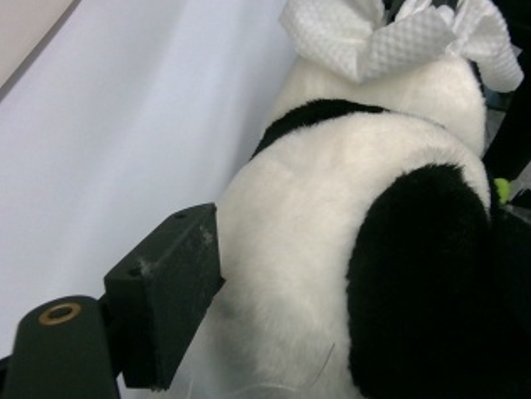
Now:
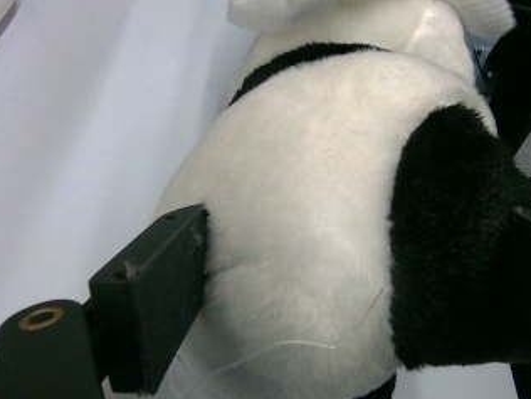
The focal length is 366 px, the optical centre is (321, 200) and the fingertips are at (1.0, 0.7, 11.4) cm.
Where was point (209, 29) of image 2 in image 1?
[255, 30]
